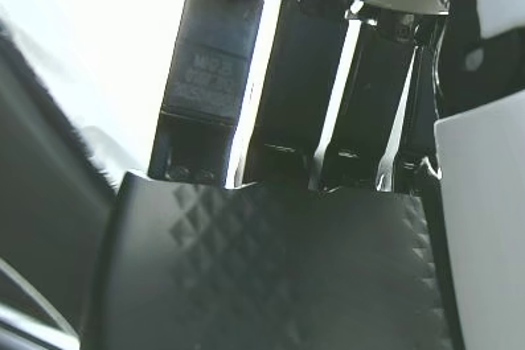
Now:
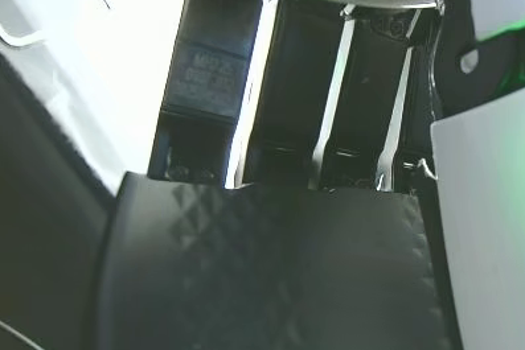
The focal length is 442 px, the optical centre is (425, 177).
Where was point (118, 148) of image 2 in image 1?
out of view
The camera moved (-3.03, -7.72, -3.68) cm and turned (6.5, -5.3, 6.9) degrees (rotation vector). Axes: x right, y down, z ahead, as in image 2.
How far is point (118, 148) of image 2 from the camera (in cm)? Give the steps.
In image 1: out of view, so can't triangulate
Estimated depth: about 42.4 cm
